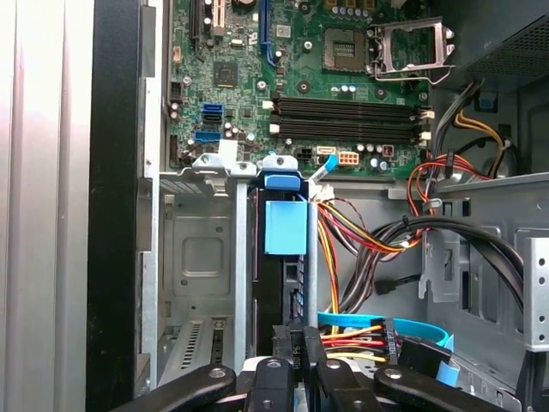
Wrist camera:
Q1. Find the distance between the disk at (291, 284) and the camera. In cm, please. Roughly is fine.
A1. approximately 17 centimeters

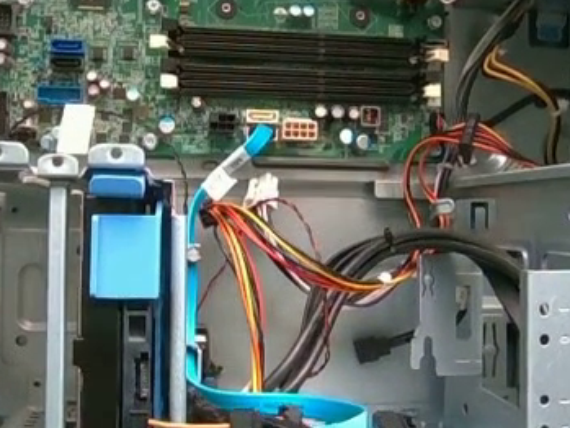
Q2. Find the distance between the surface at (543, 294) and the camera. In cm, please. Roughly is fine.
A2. approximately 22 centimeters

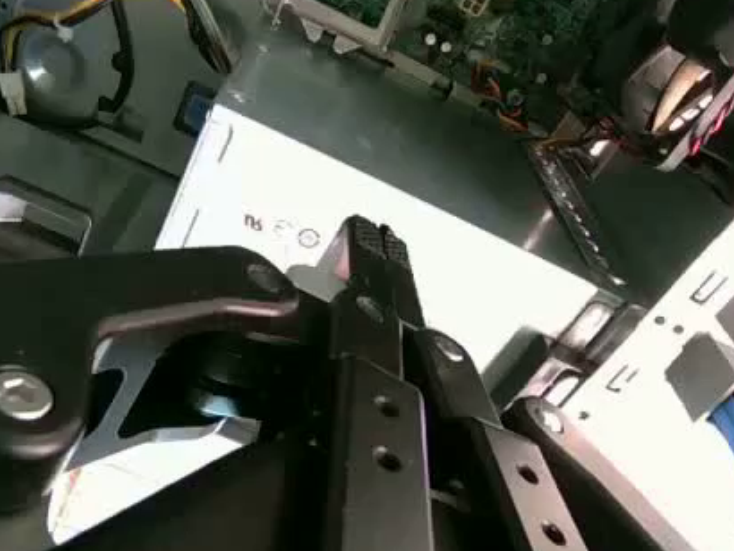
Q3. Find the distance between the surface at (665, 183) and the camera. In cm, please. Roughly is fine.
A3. approximately 25 centimeters

